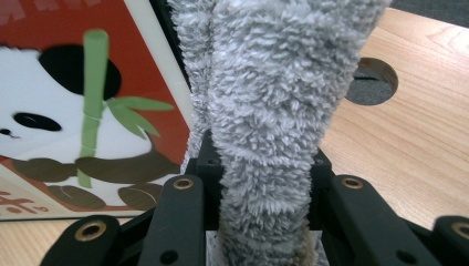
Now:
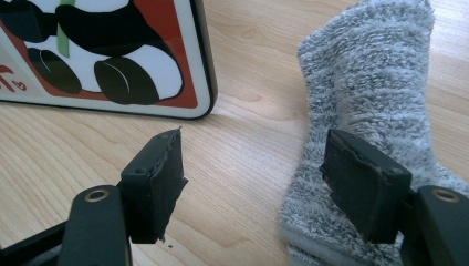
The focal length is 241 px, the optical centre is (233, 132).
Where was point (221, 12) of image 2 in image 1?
hidden
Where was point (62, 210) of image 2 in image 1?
out of view
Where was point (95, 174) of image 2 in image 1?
out of view
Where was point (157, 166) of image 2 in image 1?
on the gripper
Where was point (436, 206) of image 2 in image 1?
on the gripper
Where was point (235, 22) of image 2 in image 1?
hidden
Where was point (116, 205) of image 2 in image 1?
on the gripper
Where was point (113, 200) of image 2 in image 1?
on the gripper
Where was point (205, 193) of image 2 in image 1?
out of view
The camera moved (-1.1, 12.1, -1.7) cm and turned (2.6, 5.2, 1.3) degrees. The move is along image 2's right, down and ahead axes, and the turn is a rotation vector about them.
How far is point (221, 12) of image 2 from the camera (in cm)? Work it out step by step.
Match in image 1: hidden, so can't triangulate
Depth ~ 24.8 cm
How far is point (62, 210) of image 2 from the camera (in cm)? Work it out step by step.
Match in image 1: out of view, so can't triangulate
Depth ~ 18.9 cm
